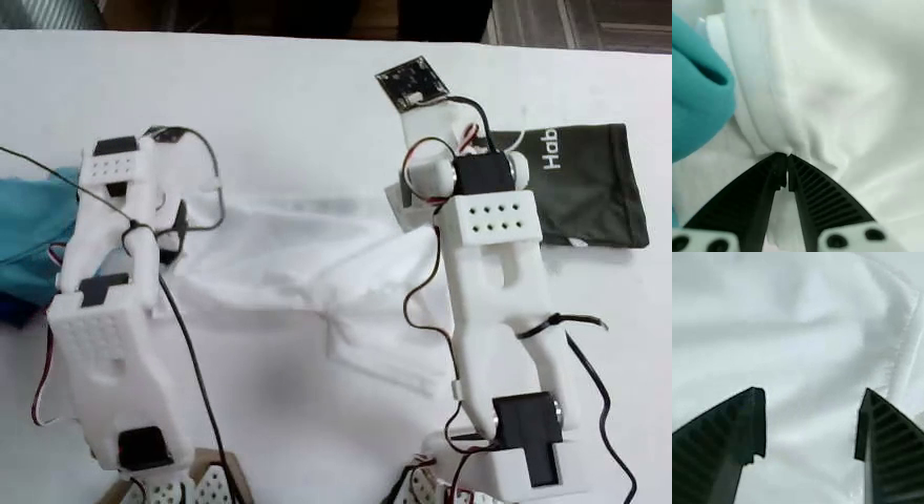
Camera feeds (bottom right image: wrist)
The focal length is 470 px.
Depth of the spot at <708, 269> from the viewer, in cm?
approximately 23.0cm
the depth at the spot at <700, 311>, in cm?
approximately 23.2cm
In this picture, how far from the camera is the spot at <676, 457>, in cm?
approximately 10.4cm
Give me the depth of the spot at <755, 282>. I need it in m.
approximately 0.232m
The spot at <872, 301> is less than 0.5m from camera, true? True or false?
true
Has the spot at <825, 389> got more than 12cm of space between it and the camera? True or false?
true
